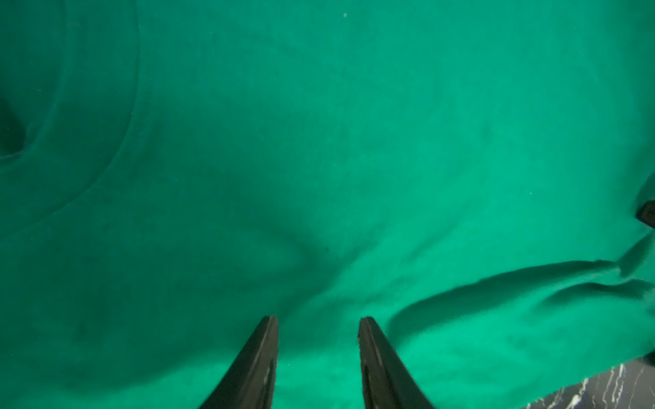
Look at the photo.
how much to move the arm left or right and up or down so it lines up with the green cloth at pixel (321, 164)
Report lengths in cm.
0.0 right and 5.3 up
In the direction the gripper is pointing, how far off is the green cloth? Report lengths in cm. Digits only.
4.3
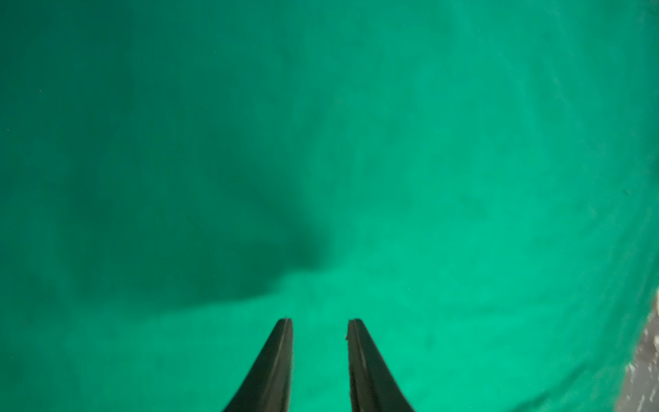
how much to move the arm left or right and up or down so it lines up with the green cloth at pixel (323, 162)
Report lengths in cm.
0.0 right and 5.6 up
In the direction the gripper is pointing, how far off is the green cloth? Report lengths in cm. Digits only.
3.9
